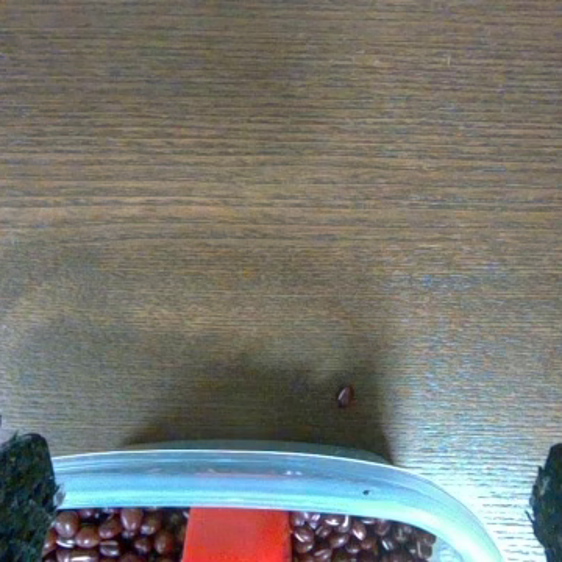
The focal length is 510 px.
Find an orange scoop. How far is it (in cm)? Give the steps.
Pixel: (234, 536)
Endpoints: (186, 534), (289, 534)
Size in pixels = 289 − 186 = 103 px
Real size ≈ 3.1 cm
Distance = focal length × real size / size in pixels = 510 × 3.1 / 103 = 15.3 cm
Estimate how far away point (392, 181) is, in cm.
19.6
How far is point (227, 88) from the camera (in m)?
0.195
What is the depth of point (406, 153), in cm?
19.6
